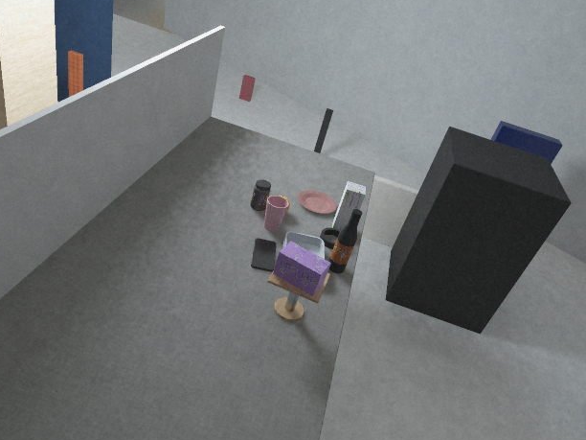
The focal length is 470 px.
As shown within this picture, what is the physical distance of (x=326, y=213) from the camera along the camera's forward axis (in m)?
1.820

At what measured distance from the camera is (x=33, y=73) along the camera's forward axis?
2.175m

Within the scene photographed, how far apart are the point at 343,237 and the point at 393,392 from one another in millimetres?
1198

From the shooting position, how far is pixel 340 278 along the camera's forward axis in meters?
1.545

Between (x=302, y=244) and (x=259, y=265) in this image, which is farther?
(x=302, y=244)

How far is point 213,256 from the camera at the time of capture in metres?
1.480

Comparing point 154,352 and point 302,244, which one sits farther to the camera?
point 302,244

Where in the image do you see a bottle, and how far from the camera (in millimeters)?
(345, 243), 1493 millimeters

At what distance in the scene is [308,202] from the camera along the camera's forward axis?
186.9cm

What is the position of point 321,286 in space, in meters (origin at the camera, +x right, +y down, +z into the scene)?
(0.077, 0.179, 1.288)

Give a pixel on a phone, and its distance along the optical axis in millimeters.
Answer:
(263, 255), 1531 millimeters

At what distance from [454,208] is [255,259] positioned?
4.460ft

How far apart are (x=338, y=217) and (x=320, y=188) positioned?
300mm

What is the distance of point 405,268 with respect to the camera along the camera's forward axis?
2.715 metres

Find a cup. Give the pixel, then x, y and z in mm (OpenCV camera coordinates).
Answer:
[275,212], at (-60, -26, 1604)

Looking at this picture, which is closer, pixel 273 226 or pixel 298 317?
pixel 298 317

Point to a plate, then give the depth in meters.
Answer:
[317,201], 1.891 meters

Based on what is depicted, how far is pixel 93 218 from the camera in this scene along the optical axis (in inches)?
58.58

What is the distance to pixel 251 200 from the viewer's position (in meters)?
1.738

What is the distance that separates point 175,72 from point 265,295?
89.4 centimetres

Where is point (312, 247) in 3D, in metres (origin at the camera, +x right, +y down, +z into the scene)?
(0.068, 0.096, 1.638)
